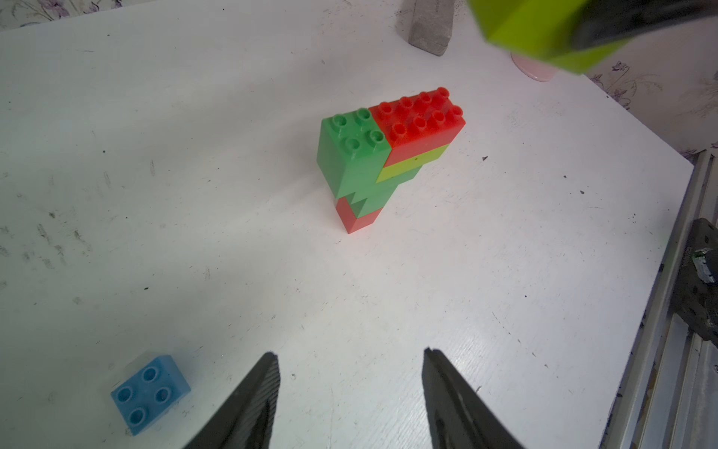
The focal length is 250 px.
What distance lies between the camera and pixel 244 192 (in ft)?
0.858

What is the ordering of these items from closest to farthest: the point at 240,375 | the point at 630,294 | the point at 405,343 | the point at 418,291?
the point at 240,375
the point at 405,343
the point at 418,291
the point at 630,294

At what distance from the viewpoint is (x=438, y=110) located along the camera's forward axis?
0.553 ft

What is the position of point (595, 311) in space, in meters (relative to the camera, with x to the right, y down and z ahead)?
(0.289, 0.102, 0.303)

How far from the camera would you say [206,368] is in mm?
200

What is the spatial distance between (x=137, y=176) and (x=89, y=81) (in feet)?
0.424

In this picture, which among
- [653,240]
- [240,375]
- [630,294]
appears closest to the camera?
[240,375]

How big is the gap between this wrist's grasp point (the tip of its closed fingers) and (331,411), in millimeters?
148

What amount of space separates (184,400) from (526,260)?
0.367 meters

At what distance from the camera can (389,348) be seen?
235 mm

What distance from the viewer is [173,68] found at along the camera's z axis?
11.87 inches

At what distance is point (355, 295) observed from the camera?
0.247 meters

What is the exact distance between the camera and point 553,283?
0.305 meters

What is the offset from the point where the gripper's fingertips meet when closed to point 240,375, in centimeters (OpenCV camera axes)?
(-9.2, 6.5, 10.7)

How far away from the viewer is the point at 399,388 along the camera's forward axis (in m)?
0.224

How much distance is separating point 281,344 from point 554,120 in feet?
1.745

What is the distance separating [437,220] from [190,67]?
34.6 centimetres

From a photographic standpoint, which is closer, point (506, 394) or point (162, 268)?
point (162, 268)

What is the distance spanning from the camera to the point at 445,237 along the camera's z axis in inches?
11.63

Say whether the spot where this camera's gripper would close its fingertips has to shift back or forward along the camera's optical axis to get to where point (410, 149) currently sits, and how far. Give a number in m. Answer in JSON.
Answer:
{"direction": "forward", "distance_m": 0.067}

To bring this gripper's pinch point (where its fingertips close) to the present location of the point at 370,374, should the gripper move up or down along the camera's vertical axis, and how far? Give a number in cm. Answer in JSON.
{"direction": "down", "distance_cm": 7.7}

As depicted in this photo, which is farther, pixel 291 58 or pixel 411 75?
pixel 411 75

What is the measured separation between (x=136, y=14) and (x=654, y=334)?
74.8 centimetres

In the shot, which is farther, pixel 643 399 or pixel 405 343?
pixel 643 399

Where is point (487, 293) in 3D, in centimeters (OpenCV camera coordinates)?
(14.7, 7.5, 28.0)

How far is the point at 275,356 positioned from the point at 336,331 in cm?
14.8

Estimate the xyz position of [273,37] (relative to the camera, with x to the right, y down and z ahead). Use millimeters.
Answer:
(-116, -245, 360)
